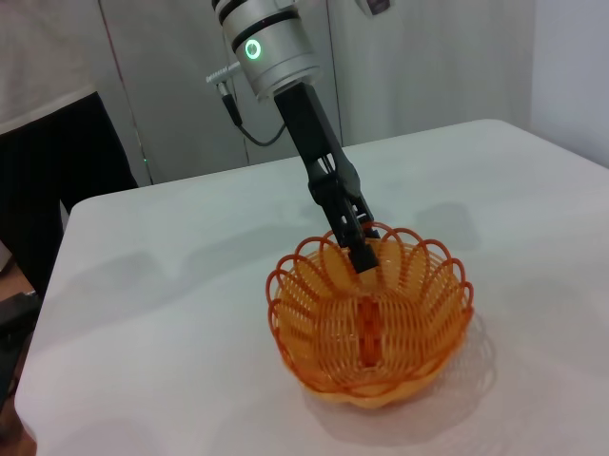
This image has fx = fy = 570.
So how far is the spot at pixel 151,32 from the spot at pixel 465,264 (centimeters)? 170 cm
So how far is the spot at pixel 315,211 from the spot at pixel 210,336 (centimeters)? 23 cm
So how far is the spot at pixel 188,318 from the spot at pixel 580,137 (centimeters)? 55 cm
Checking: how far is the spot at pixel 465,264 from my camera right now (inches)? 21 in
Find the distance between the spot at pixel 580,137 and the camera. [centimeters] 75 cm
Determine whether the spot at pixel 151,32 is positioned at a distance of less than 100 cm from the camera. no
